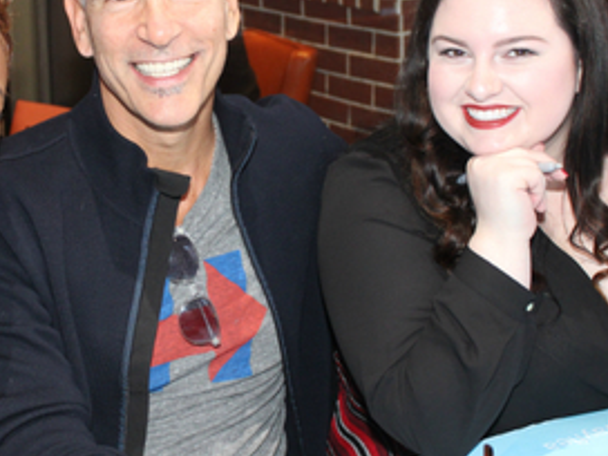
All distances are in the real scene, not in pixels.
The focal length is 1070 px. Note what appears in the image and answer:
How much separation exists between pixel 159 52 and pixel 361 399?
0.75 metres

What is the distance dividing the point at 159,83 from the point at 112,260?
1.03ft

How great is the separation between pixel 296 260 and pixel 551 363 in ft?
1.58

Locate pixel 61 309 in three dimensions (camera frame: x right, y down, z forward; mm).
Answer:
(-406, 137, 1759)

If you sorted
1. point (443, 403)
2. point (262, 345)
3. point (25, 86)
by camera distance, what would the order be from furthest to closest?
1. point (25, 86)
2. point (262, 345)
3. point (443, 403)

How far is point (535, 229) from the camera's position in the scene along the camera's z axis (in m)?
1.73

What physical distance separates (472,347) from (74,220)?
69 cm

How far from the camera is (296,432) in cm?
204

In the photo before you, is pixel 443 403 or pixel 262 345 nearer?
pixel 443 403

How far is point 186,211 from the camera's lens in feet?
6.33

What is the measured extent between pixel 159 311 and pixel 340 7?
8.32 ft

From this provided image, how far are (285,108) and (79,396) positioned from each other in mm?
760

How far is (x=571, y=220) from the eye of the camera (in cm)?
194

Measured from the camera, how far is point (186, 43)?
181 cm

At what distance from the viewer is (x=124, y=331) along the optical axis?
1776mm

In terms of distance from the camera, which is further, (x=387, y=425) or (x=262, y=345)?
(x=262, y=345)

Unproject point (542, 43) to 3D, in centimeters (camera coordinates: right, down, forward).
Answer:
(39, -30, 180)

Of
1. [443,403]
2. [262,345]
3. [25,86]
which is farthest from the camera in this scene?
[25,86]

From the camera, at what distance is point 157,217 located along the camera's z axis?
71.9 inches

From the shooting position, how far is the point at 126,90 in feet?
6.04

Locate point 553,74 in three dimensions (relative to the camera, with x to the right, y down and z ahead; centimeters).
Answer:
(41, -25, 181)

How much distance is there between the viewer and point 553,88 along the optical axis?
1818mm
